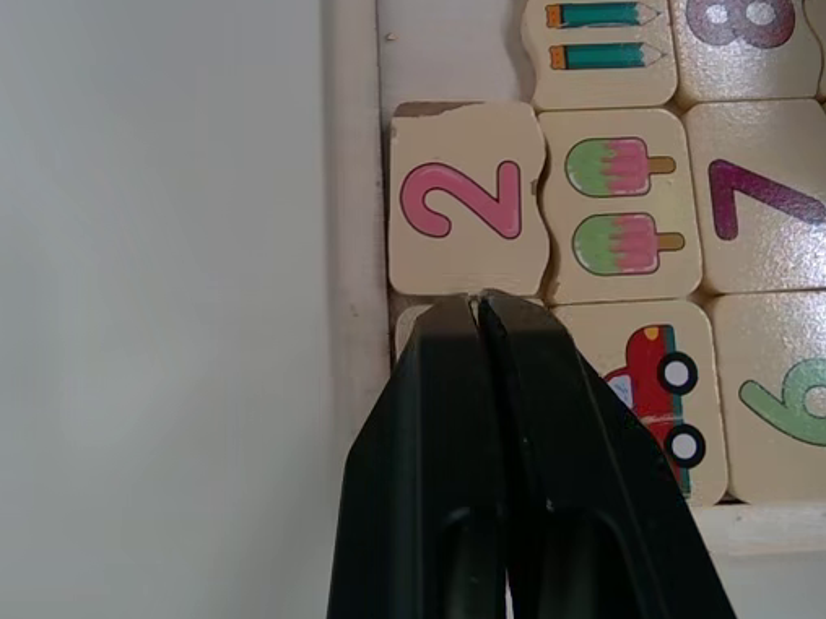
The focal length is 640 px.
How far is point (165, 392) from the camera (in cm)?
11.0
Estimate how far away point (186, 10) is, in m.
0.123
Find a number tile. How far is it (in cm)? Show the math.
Location: (800, 424)
Edges: (787, 292), (810, 497)
Size in the image = sqrt((810 - 787)**2 + (497 - 292)**2) = 206 px
Actual size ~ 3.4 cm
Distance from the camera = focal length * actual size / size in the image = 640 * 3.4 / 206 = 10.6 cm
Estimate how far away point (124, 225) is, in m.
0.115
